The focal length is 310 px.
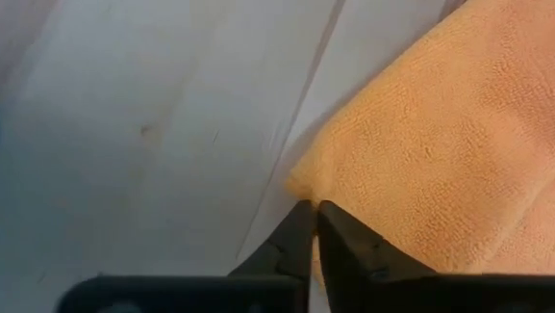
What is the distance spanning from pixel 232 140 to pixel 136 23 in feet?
0.174

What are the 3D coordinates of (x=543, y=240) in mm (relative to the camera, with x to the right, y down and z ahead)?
(116, 36, 132)

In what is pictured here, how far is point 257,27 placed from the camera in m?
0.121

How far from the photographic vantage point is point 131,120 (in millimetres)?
110

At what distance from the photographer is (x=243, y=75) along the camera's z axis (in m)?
0.119

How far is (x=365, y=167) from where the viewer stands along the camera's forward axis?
122 millimetres

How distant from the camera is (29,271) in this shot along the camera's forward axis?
0.102 meters

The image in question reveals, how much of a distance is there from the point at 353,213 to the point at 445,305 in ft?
0.280

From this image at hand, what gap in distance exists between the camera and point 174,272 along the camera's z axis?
0.368 feet

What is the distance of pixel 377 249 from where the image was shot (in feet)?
0.223

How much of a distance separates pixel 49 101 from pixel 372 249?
0.111m

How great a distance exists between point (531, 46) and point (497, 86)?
0.025 meters

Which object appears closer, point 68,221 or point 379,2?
point 68,221

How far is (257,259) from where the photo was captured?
2.55 inches

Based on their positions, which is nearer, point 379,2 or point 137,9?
point 137,9

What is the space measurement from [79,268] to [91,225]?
1.5 cm

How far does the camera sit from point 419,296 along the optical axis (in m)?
0.039

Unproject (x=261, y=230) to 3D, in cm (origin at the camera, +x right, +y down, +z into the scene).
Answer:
(-0.6, 2.8, 11.9)

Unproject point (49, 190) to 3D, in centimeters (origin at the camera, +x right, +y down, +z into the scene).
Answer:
(-7.6, 1.1, 10.4)

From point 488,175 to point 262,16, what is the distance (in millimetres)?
113
